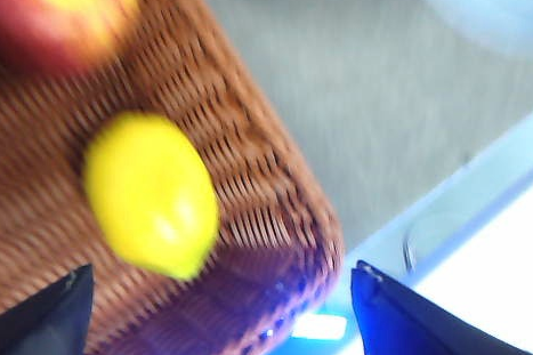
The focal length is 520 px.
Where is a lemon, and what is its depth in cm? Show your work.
Location: (150, 193)
Endpoints: (115, 118), (191, 279)
Span in pixels = sqrt((191 - 115)^2 + (279 - 118)^2) = 178 px
Real span ≈ 8.4 cm
Depth = focal length * real span / span in pixels = 520 * 8.4 / 178 = 24.5 cm
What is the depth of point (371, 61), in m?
0.355
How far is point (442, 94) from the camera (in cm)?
37.2
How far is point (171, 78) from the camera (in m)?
0.269
